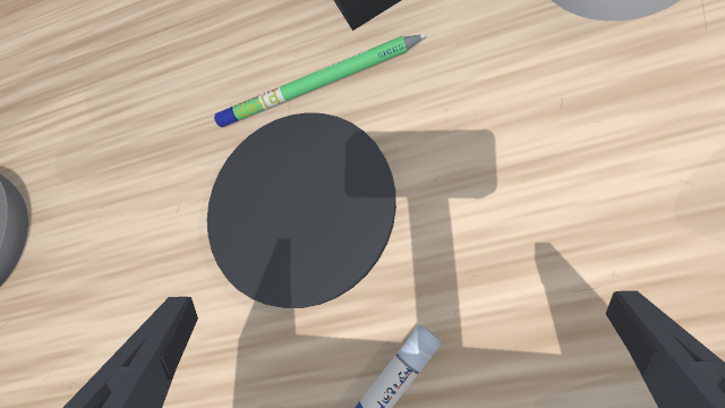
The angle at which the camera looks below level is 68°.
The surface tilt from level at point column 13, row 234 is 81°.
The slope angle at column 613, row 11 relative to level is 90°.
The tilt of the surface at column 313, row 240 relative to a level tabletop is 0°.
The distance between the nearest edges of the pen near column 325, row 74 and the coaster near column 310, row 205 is 0.3 in.
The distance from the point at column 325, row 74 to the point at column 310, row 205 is 2.5 in.
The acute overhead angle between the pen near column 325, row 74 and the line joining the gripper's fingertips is 15°.
